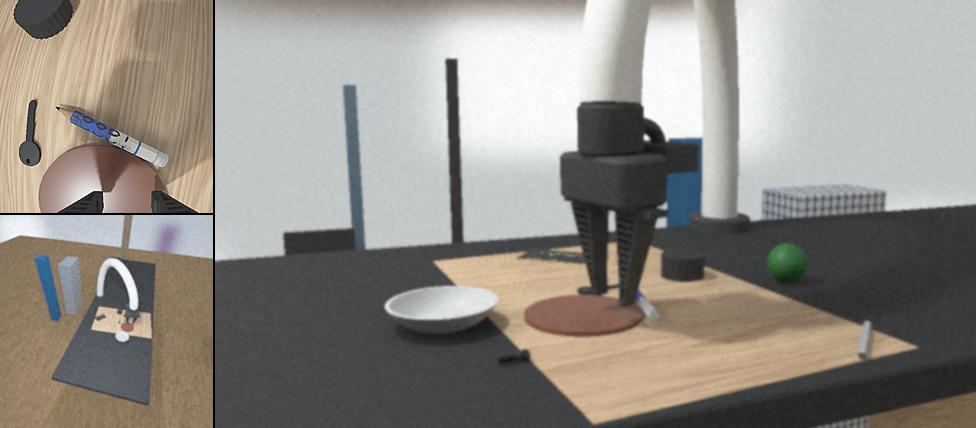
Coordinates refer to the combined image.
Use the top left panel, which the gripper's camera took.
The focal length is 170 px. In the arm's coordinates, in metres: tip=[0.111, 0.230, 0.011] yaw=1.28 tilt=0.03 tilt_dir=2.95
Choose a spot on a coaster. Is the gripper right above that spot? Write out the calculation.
Coaster: pixel (121, 197)
Going straight down, the gripper lands at: (127, 192)
Gap right in the image ≈ -0.004 m
Gap up in the image ≈ -0.004 m
Image right, in the arm's axes = (cos(yaw), sin(yaw)) = (cos(1.28), sin(1.28)) = (0.287, 0.958)
Image up, in the arm's axes = (-sin(yaw), cos(yaw)) = (-0.958, 0.287)
Move = gap right * image right + gap up * image up = -0.004 * (0.287, 0.958) + (-0.004) * (-0.958, 0.287) = (0.003, -0.005) m
Goal = tip + move = (0.111, 0.230) + (0.003, -0.005) = (0.114, 0.225) m
Distance to move = sqrt(0.003^2 + (-0.005)^2) = 0.006 m
Lined up (within 0.02 m)? 0.006 < 0.02, so yes
